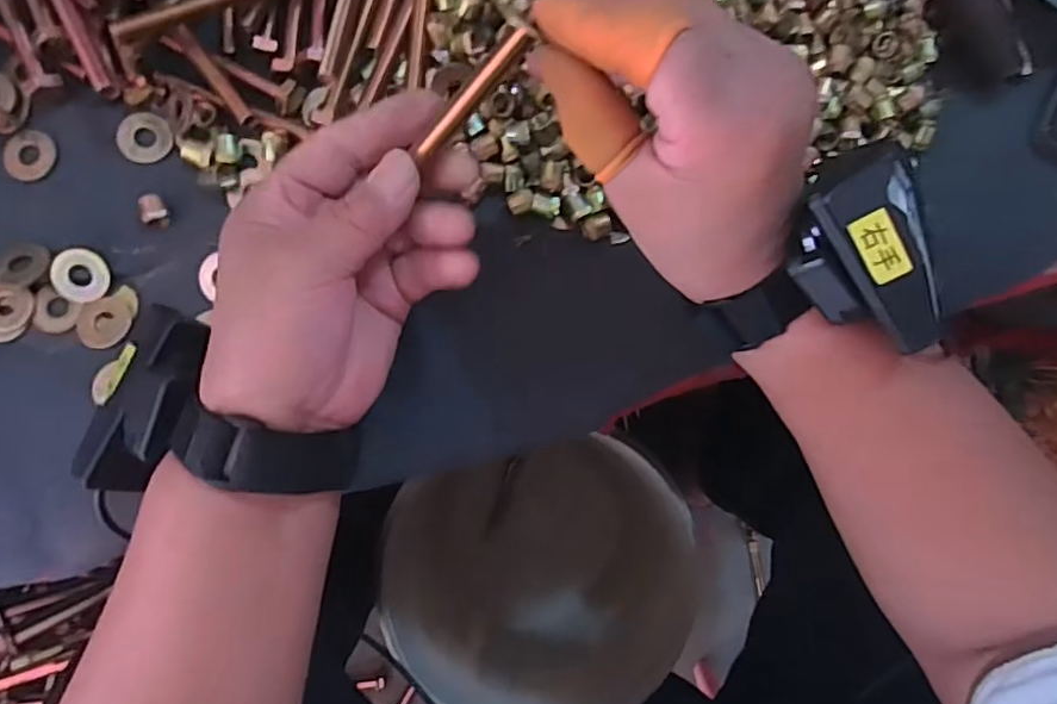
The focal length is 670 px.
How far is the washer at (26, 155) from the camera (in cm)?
32.4
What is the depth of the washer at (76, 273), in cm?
31.7
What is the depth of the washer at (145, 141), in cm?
33.2
